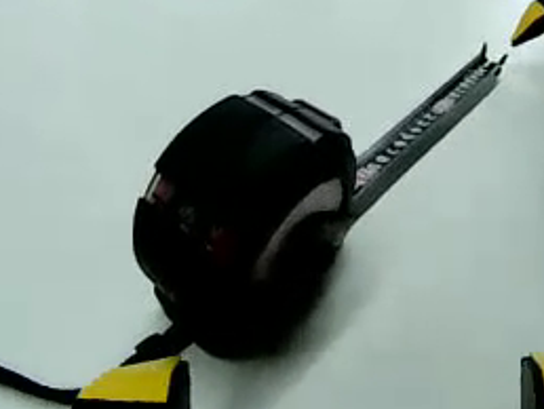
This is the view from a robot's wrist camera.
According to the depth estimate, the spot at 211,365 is 168 millimeters from the camera.
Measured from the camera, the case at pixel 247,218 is 129 millimeters away.
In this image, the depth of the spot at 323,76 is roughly 297 millimeters.
